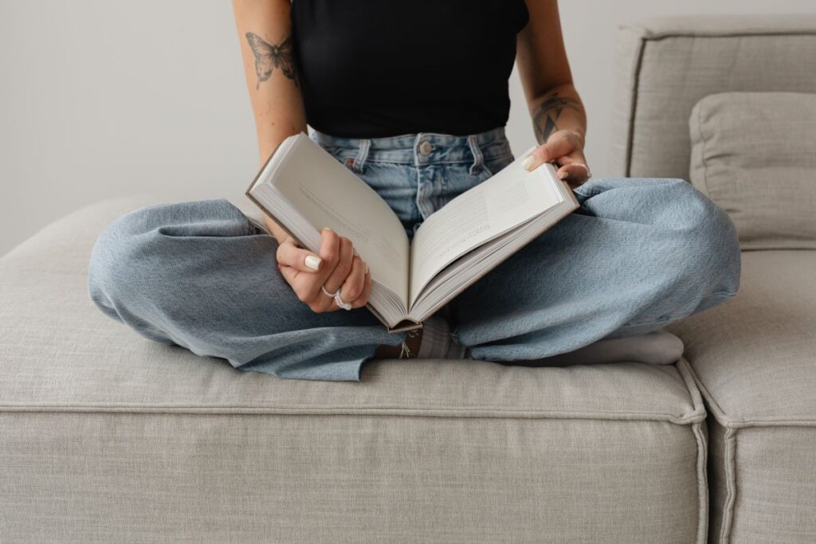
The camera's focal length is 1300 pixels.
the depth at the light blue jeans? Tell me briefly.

Somewhere near 1.53m.

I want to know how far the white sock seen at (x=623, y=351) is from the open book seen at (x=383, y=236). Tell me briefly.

The distance is about 0.31m.

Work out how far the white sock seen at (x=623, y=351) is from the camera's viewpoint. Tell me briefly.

That's 1.52m.

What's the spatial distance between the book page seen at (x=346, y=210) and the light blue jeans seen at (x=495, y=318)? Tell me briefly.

~0.22m

